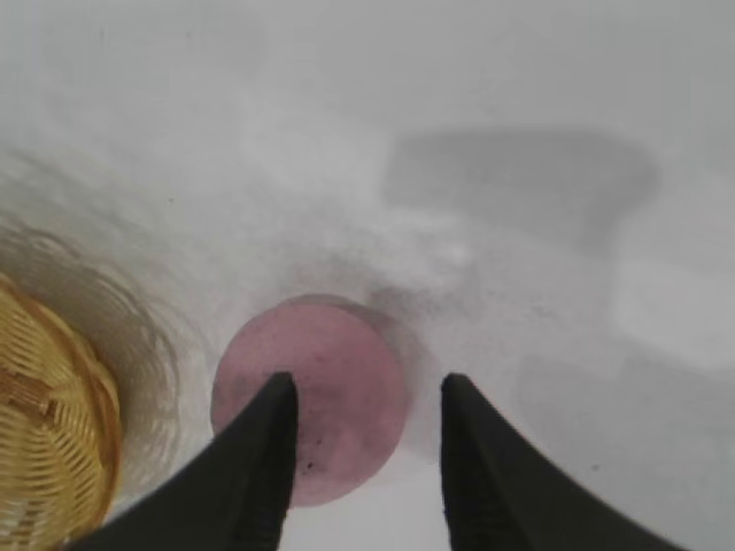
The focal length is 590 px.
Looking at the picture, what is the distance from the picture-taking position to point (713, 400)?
180 millimetres

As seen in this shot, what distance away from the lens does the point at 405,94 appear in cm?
19.9

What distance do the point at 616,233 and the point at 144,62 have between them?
0.580 feet

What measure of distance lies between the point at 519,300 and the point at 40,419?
0.562 feet

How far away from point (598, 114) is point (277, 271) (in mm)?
118

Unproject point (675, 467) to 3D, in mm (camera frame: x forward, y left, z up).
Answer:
(183, -94, -63)

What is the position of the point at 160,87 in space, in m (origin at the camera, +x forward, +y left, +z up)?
(0.219, 0.078, 0.065)

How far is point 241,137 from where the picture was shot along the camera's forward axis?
212 mm

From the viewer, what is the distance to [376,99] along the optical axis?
201 mm

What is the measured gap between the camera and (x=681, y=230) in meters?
0.180

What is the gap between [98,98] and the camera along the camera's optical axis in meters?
0.225

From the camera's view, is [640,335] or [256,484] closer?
[256,484]

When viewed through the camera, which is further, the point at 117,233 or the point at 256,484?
the point at 117,233

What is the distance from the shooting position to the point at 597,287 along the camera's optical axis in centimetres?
18.6

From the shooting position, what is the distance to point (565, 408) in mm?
189

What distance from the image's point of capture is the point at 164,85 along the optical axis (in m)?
0.219

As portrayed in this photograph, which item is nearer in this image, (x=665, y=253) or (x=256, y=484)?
(x=256, y=484)

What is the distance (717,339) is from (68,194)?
23.2cm

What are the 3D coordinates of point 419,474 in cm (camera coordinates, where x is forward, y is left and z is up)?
(20.1, -1.6, -7.2)

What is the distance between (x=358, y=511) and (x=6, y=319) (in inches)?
5.62

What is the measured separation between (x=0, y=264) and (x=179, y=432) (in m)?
0.098
